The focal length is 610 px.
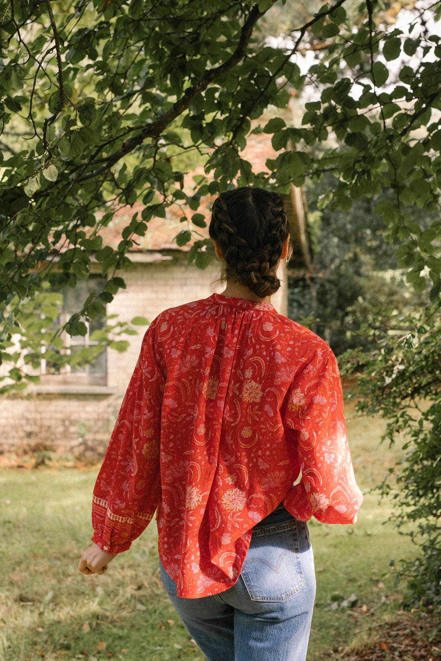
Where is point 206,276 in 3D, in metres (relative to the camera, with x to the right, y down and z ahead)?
(-0.21, -0.80, 8.99)

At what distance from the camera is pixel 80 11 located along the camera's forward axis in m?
2.61

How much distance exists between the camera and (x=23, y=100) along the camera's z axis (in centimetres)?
299

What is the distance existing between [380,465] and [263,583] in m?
7.49

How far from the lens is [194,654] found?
12.0ft

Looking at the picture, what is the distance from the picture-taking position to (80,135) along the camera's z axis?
2.02m

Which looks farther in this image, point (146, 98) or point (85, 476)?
point (85, 476)

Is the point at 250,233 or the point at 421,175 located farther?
the point at 421,175

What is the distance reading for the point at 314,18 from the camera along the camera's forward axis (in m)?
2.74

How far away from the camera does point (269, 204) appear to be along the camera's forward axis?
64.5 inches

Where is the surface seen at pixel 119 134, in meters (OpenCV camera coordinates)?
(-0.50, -0.98, 3.03)

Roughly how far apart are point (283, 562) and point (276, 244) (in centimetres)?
83

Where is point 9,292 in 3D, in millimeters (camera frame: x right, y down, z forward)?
(-895, -159, 2576)

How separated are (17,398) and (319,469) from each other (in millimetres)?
8856

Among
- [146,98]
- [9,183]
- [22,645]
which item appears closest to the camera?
[9,183]

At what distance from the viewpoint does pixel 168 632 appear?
12.9 ft

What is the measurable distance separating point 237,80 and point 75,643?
3366mm

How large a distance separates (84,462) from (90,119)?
7.77 metres

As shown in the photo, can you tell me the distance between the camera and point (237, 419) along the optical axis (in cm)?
158

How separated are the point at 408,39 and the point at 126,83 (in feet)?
4.53

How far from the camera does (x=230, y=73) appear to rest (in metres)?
2.90

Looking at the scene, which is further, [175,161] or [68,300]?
[68,300]

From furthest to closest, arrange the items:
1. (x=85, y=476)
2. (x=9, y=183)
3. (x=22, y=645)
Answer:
(x=85, y=476), (x=22, y=645), (x=9, y=183)
